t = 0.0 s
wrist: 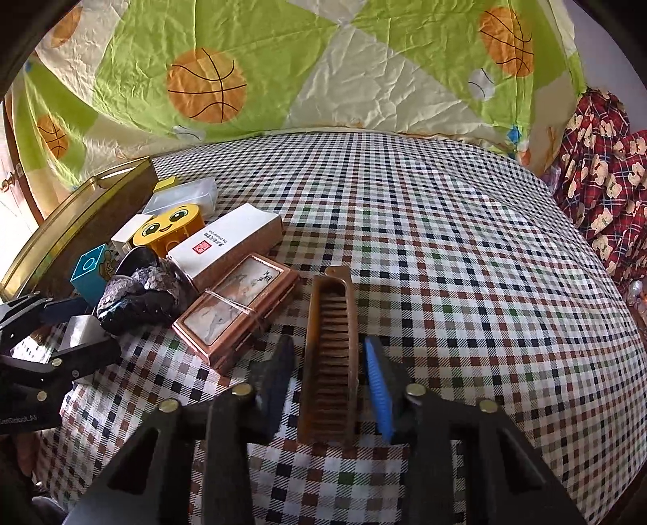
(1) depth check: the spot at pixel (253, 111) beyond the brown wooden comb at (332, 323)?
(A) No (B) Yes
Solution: (B)
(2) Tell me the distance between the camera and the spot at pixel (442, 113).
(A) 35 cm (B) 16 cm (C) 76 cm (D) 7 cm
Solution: (A)
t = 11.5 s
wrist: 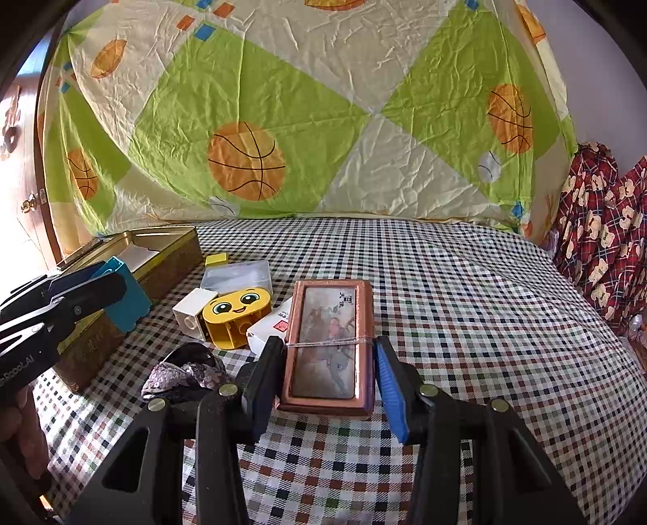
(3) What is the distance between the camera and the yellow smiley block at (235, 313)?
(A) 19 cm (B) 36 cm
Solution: (A)
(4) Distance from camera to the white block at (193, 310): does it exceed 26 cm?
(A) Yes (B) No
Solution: (B)
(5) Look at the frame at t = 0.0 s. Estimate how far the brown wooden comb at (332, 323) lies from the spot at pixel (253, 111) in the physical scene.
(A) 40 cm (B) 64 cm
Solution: (A)
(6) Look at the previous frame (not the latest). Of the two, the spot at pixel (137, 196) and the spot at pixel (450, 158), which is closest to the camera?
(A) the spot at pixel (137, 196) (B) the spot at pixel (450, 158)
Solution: (A)
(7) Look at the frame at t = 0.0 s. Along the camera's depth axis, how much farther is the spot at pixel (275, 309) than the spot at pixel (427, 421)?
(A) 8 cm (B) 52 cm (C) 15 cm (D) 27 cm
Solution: (A)
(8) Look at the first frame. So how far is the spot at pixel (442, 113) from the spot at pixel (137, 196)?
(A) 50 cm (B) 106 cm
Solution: (A)
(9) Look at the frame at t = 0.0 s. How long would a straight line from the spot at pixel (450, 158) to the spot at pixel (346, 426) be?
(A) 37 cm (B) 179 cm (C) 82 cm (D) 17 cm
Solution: (A)
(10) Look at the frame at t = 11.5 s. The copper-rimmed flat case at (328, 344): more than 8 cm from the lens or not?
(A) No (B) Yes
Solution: (B)
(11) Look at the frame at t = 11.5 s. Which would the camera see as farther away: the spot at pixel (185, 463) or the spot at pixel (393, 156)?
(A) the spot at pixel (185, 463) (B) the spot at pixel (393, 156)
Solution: (B)
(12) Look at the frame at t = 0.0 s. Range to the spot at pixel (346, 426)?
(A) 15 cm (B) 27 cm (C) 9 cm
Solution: (C)
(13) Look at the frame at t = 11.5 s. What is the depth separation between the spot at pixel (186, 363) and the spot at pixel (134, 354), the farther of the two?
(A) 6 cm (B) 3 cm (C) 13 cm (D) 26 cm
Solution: (B)
